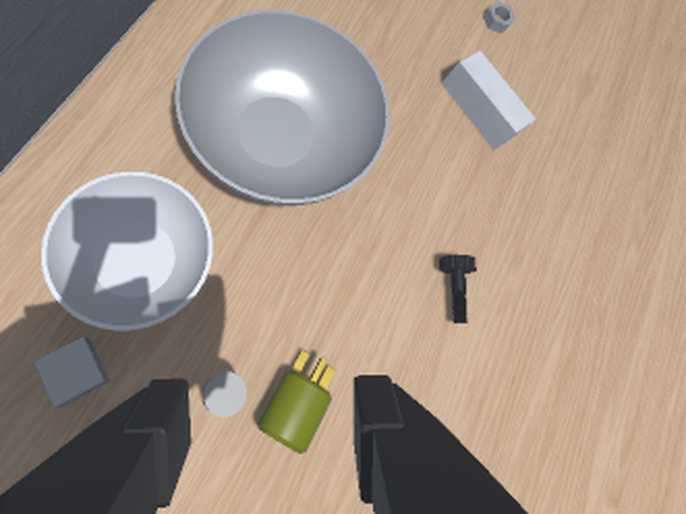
how far apart the bolt @ [456, 274] and the block @ [488, 100]
Answer:
158 millimeters.
Range to the cube @ [71, 372]?
Answer:
345 millimeters.
At what distance from the camera does the spot at [473, 369] appear?
Answer:
451 millimeters.
Distance of the cylinder @ [224, 394] from the lens?
Answer:
351 millimeters.
